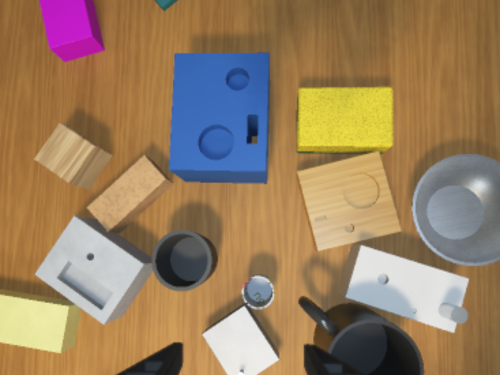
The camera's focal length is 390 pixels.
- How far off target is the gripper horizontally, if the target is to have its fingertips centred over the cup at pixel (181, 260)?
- 8.3 cm
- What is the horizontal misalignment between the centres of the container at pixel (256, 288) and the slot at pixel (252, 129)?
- 15.6 cm
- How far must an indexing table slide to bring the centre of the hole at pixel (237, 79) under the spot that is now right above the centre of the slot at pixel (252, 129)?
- 5.2 cm
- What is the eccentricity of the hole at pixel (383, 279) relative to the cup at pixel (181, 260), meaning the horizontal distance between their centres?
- 19.4 cm
